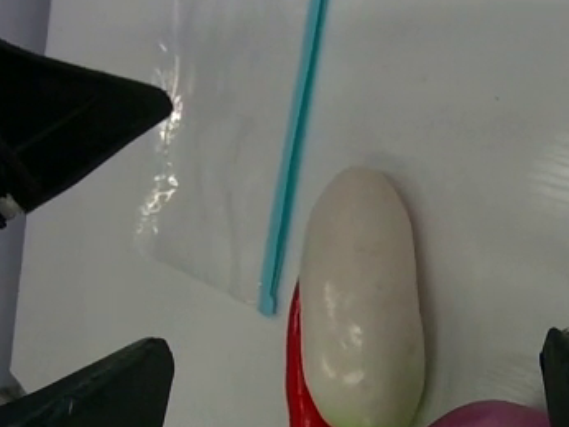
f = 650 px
<question>Is a white egg-shaped vegetable visible? (Y/N)</question>
<answer>Y</answer>
<question>Locate the zipper with one point.</question>
<answer>(296, 114)</answer>
<question>Give the pixel coordinates of the red chili.</question>
<answer>(309, 426)</answer>
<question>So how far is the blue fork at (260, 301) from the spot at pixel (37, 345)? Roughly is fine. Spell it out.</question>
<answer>blue fork not found</answer>
